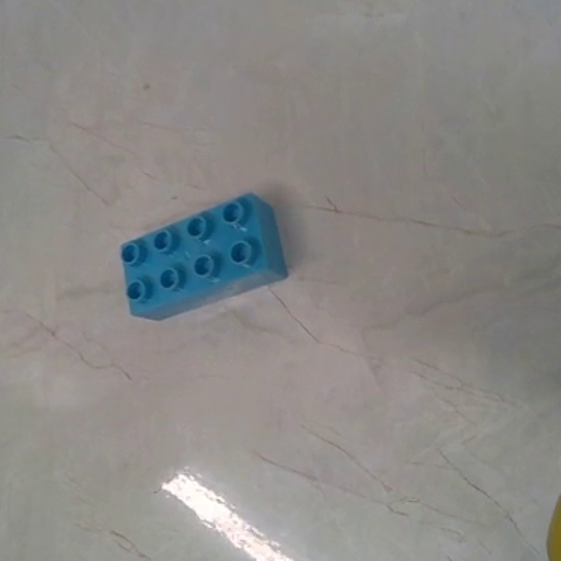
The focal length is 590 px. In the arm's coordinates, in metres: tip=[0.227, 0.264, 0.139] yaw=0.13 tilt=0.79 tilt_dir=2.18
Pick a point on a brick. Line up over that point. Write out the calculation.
Brick: at (204, 257)
Where the gripper would land: (406, 475)
Offset right in the image ≈ -0.065 m
Offset up in the image ≈ 0.080 m
Image right, in the arm's axes = (cos(yaw), sin(yaw)) = (cos(0.13), sin(0.13)) = (0.992, 0.130)
Image up, in the arm's axes = (-sin(yaw), cos(yaw)) = (-0.130, 0.992)
Move = offset right × image right + offset up × image up = -0.065 × (0.992, 0.130) + 0.080 × (-0.130, 0.992) = (-0.075, 0.071) m
Goal = tip + move = (0.227, 0.264) + (-0.075, 0.071) = (0.152, 0.335) m
Length of the move = √((-0.075)² + 0.071²) = 0.103 m
Lined up already (within 0.02 m)? 0.103 ≥ 0.02, so no
